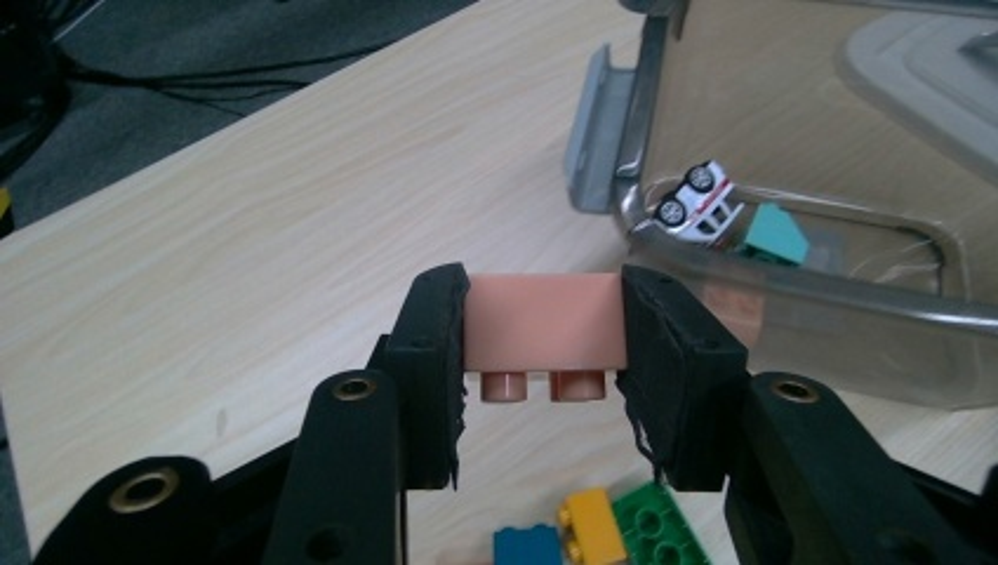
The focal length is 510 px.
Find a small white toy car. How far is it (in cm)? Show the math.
Pixel: (695, 213)
Endpoints: (681, 187), (723, 229)
Apparent size = sqrt((723 - 681)^2 + (229 - 187)^2) = 59 px
Real size: about 3.6 cm
Distance = focal length * real size / apparent size = 510 * 3.6 / 59 = 31.1 cm
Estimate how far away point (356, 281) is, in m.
0.330
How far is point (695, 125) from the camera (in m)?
0.368
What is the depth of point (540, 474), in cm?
27.2
